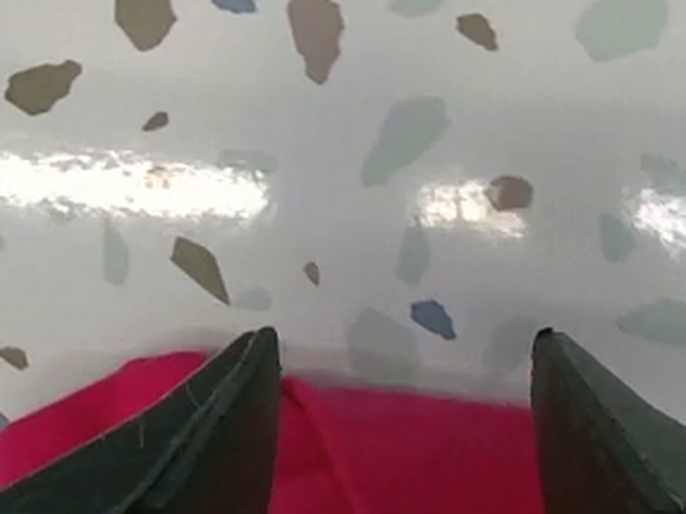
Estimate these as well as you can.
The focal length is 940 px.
From where this photo was taken, how far away is the spot at <469, 108> (mm)? -> 201 millimeters from the camera.
Compare the depth of the spot at <617, 414> and the spot at <452, 170>. Which is farther? -> The spot at <452, 170> is further.
What is the range offset of the spot at <273, 53> behind the spot at <221, 419> (mm)? -> 103 millimeters more distance.
Tell me the distance between the camera and the spot at <548, 127>. [mm] -> Maybe 198 millimeters.
Quick one: depth of the spot at <610, 106> (mm)? -> 195 millimeters, roughly.
how far between the spot at <548, 127> and the spot at <610, 106>
[mm] -> I get 14 millimeters.
